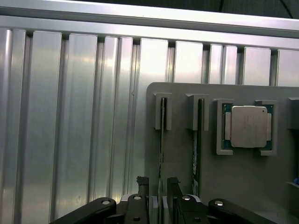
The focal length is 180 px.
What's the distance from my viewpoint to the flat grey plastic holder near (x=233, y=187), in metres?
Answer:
0.200 m
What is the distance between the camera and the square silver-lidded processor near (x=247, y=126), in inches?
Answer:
7.4 in
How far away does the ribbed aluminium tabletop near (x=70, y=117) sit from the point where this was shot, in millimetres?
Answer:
203 mm
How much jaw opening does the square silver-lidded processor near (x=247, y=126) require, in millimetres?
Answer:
38 mm
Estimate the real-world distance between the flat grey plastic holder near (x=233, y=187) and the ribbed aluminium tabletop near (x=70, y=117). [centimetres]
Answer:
19.5 cm
